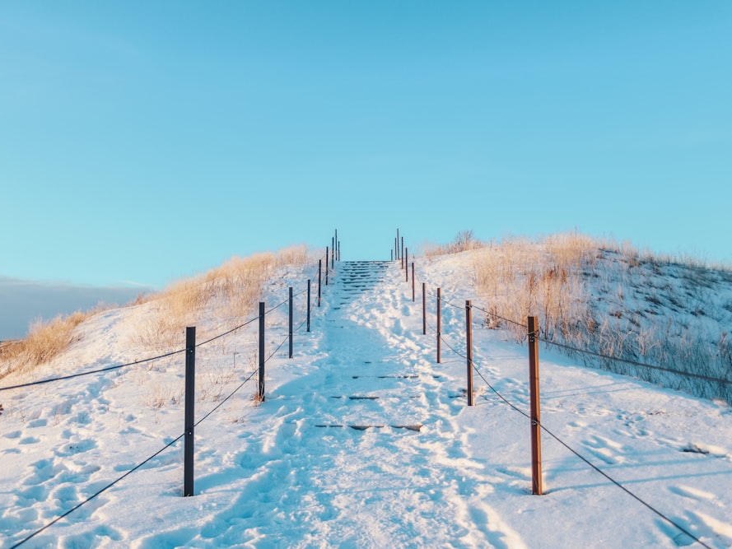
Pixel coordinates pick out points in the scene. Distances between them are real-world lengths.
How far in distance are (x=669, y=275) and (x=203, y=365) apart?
559 inches

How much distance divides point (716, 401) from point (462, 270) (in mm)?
10357

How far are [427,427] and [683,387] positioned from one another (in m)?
5.45

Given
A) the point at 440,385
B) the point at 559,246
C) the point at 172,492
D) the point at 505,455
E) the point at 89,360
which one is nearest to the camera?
the point at 172,492

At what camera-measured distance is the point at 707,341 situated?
12257 mm

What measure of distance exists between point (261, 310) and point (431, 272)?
11049mm

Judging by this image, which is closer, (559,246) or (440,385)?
(440,385)

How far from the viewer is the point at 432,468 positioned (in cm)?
482

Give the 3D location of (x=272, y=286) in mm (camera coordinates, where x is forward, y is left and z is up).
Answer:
(16513, 3040, -379)

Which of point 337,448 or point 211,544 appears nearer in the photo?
point 211,544

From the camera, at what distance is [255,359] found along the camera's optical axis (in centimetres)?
862

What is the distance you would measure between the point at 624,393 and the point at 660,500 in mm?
3577

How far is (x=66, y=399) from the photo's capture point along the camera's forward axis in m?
7.27

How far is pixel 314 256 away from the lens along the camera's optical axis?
2090cm

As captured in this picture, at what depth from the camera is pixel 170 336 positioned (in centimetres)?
1147

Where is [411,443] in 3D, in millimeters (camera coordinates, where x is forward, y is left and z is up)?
(5629, -499, -1864)

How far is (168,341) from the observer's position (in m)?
10.9

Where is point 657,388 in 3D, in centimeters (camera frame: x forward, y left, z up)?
(735, -420, -165)

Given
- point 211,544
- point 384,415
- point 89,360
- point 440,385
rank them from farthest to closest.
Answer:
point 89,360, point 440,385, point 384,415, point 211,544

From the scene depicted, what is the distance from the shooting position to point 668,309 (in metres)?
13.6

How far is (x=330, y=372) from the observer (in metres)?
8.97

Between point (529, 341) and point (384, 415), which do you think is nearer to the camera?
point (529, 341)

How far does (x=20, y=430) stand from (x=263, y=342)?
2994 mm
